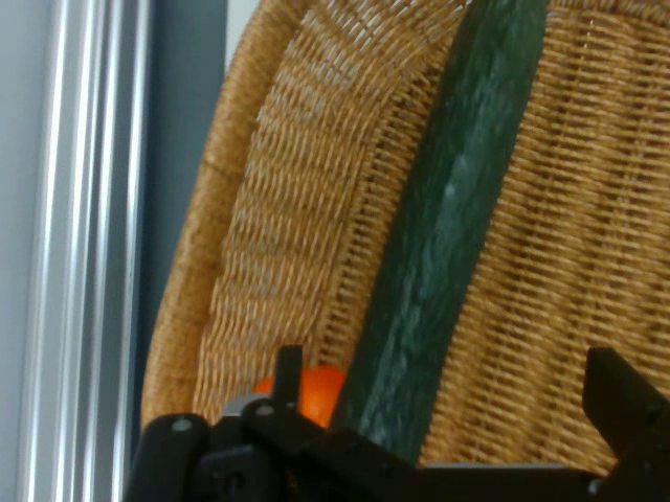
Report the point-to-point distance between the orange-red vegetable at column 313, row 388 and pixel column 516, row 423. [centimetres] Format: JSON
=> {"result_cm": 8.6}
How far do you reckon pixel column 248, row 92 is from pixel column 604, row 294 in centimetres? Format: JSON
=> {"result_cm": 17.0}
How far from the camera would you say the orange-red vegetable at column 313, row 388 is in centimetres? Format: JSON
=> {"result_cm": 26.0}
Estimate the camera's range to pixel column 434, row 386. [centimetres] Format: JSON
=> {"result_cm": 23.0}
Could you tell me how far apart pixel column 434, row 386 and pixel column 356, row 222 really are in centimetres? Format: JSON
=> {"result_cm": 9.8}
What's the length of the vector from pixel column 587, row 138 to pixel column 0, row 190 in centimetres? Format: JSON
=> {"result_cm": 34.7}
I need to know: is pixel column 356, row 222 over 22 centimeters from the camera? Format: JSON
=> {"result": true}
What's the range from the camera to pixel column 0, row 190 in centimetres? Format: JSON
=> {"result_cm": 40.5}
